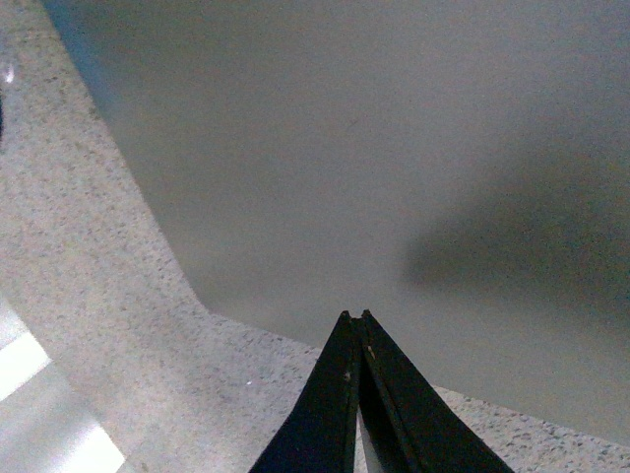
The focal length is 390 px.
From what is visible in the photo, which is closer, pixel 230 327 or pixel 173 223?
pixel 173 223

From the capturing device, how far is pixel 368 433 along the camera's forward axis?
3.32 inches

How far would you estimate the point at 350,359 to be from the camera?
80mm

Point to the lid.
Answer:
(394, 148)

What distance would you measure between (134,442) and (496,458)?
1.391ft

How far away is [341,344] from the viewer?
0.08 metres

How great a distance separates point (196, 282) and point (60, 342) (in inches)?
7.94

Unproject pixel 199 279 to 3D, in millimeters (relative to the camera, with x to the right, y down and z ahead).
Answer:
(-66, 21, 224)

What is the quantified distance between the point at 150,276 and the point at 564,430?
230 mm

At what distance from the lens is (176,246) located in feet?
0.72

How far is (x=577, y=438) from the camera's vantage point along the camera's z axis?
0.16 metres

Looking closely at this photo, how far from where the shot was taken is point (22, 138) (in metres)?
0.23

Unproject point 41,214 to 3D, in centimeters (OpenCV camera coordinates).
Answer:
(-18.2, -1.9, 25.9)

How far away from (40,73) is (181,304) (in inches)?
5.68

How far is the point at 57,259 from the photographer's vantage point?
0.914ft

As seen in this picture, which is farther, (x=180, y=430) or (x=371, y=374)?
(x=180, y=430)

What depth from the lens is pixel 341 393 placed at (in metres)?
0.07

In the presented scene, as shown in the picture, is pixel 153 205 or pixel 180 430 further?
pixel 180 430
